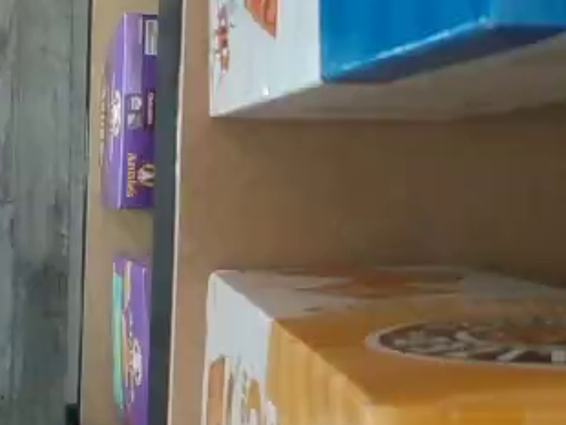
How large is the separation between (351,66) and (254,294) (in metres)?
0.091

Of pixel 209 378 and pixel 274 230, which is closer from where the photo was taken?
pixel 209 378

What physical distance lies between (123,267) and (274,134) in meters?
0.574

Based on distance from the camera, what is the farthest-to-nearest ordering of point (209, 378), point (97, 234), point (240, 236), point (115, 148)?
1. point (97, 234)
2. point (115, 148)
3. point (240, 236)
4. point (209, 378)

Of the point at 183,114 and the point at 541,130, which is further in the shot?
the point at 541,130

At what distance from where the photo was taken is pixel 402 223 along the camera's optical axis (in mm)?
340

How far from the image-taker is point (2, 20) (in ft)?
3.321

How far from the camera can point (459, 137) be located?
344 millimetres

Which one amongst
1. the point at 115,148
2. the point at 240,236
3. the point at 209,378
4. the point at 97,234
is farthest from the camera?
the point at 97,234

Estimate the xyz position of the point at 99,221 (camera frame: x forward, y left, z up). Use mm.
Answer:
(971, 161, -8)

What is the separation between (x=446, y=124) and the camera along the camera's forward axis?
34.2cm

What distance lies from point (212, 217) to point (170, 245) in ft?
0.153

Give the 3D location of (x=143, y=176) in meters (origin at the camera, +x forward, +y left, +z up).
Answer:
(0.770, 0.098, 0.026)

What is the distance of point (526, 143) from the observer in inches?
13.74

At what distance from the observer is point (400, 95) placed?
23.0 cm

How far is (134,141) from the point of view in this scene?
769 millimetres

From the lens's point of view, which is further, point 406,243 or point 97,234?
point 97,234

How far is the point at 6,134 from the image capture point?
1.015 meters

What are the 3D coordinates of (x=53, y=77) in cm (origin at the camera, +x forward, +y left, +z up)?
(102.3, 21.3, 12.6)

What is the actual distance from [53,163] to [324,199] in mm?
728

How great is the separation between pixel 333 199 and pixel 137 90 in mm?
457

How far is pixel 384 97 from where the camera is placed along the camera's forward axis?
0.236 m

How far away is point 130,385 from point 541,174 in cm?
54.6
